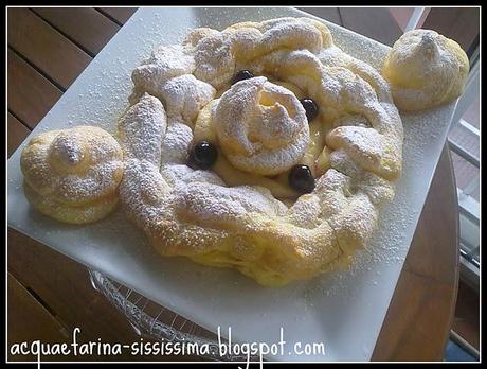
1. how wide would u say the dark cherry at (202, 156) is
roughly 1.7 centimeters
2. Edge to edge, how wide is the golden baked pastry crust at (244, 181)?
roughly 18.6 centimeters
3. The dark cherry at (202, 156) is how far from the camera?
roughly 59.2 centimeters
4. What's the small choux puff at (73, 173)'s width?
roughly 6.6 centimeters
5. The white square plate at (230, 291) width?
roughly 25.6 centimeters
